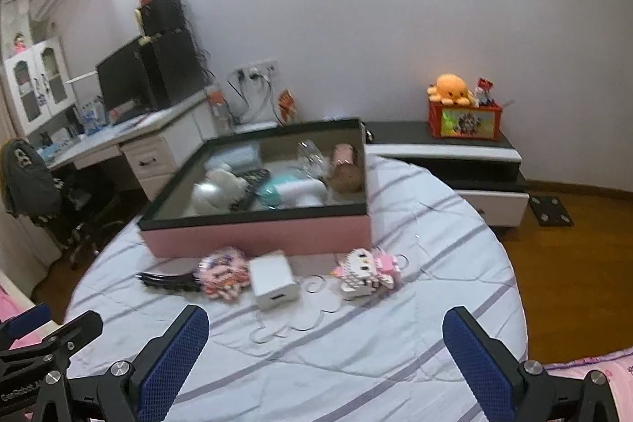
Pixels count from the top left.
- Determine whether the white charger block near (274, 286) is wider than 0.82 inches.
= yep
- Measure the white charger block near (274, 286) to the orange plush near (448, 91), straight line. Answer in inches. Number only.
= 44.4
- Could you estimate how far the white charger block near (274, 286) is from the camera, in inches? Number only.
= 9.5
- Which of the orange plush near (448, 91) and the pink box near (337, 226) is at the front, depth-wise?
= pink box
